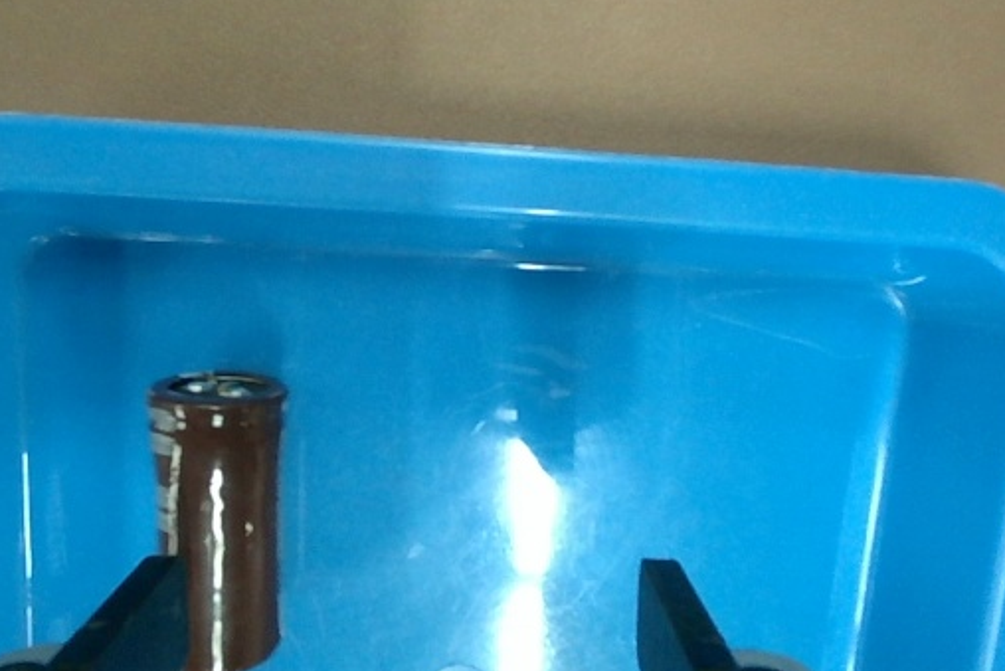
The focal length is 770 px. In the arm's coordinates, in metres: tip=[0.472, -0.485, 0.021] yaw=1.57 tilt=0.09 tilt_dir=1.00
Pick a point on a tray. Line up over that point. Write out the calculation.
Tray: at (562, 369)
Going straight down, the gripper lands at: (411, 548)
Offset right in the picture: about 0.038 m
Offset up in the picture: about 0.045 m
Picture right, in the arm's axes = (cos(yaw), sin(yaw)) = (cos(1.57), sin(1.57)) = (0.001, 1.000)
Picture up, in the arm's axes = (-sin(yaw), cos(yaw)) = (-1.000, 0.001)
Move = offset right * picture right + offset up * picture up = 0.038 * (0.001, 1.000) + 0.045 * (-1.000, 0.001) = (-0.045, 0.038) m
Goal = tip + move = (0.472, -0.485) + (-0.045, 0.038) = (0.427, -0.447) m
Length of the move = sqrt((-0.045)^2 + 0.038^2) = 0.059 m
Lined up before moving (within 0.02 m)? 0.059 >= 0.02, so no
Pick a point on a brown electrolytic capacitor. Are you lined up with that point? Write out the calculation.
Brown electrolytic capacitor: at (214, 418)
Going straight down, the gripper lands at: (411, 548)
Offset right in the picture: about -0.039 m
Offset up in the picture: about 0.043 m
Picture right, in the arm's axes = (cos(yaw), sin(yaw)) = (cos(1.57), sin(1.57)) = (0.001, 1.000)
Picture up, in the arm's axes = (-sin(yaw), cos(yaw)) = (-1.000, 0.001)
Move = offset right * picture right + offset up * picture up = -0.039 * (0.001, 1.000) + 0.043 * (-1.000, 0.001) = (-0.043, -0.039) m
Goal = tip + move = (0.472, -0.485) + (-0.043, -0.039) = (0.429, -0.524) m
Length of the move = sqrt((-0.043)^2 + (-0.039)^2) = 0.058 m
Lined up (within 0.02 m)? 0.058 >= 0.02, so no
